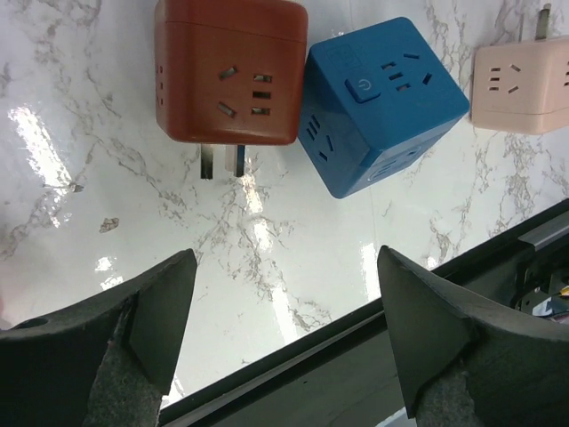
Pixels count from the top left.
How far is the spot at (x=220, y=154) to the spot at (x=273, y=150) (cm)?
~3.3 centimetres.
Depth ordering question: the spot at (x=484, y=55) in front of the spot at (x=4, y=294) relative to the camera? (yes/no)
No.
44 centimetres — is the spot at (x=190, y=164) closer than that to the camera? (yes/no)
Yes.
30 centimetres: is the spot at (x=337, y=106) farther than that from the camera? (yes/no)
No.
At what distance from the camera does the spot at (x=220, y=154) appear (cm)?
~19.9 centimetres.
In this photo, does the spot at (x=308, y=165) lie less than 14 centimetres from the point the shot was taken from? (yes/no)
No.
Say the depth of the spot at (x=273, y=150). Give it in cm.
~21.2 centimetres.
